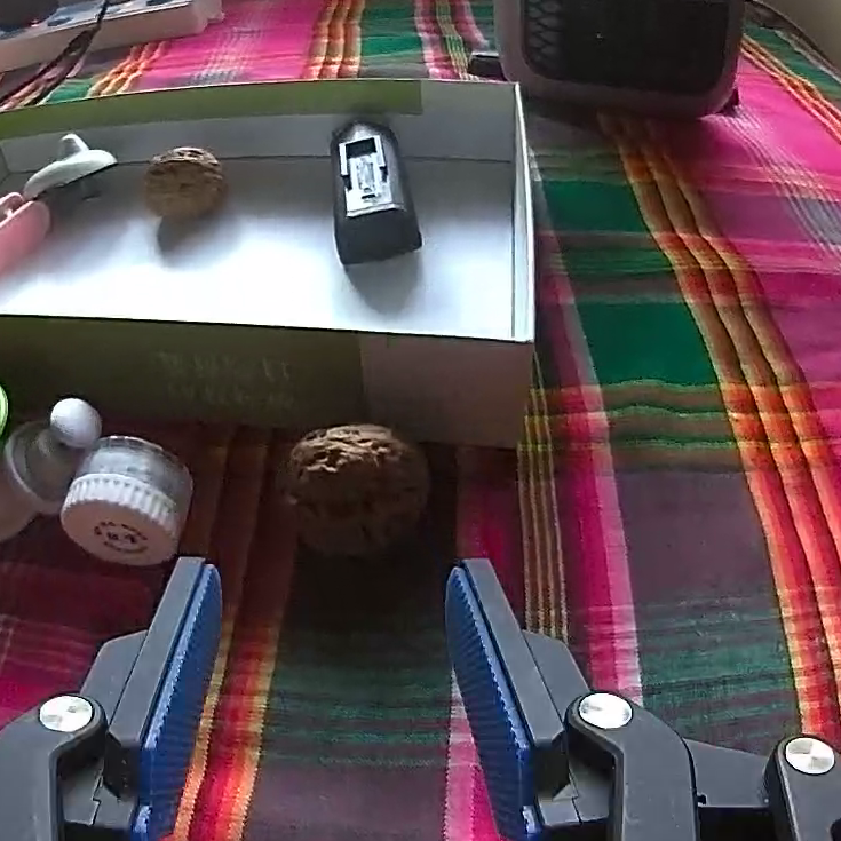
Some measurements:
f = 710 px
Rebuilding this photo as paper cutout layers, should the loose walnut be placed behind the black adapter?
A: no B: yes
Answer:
A
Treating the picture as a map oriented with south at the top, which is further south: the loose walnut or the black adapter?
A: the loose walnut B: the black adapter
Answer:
B
